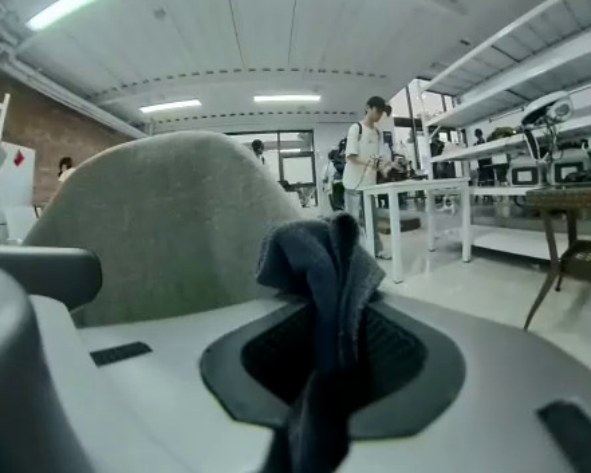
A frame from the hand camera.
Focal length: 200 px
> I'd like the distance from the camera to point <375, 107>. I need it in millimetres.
I'd estimate 1625 mm.
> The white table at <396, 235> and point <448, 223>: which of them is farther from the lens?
Point <448, 223> sits farther back.
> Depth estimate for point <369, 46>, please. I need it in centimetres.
198.6 cm, roughly.
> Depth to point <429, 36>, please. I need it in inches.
Roughly 59.8 in.
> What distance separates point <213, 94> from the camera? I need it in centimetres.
338.5 cm.
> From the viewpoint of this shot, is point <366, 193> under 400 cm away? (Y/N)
Y
